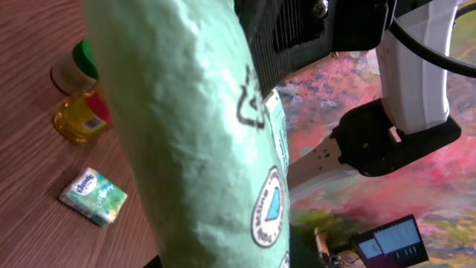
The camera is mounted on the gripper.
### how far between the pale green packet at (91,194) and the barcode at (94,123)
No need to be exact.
about 100 millimeters

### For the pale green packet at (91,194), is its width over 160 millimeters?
no

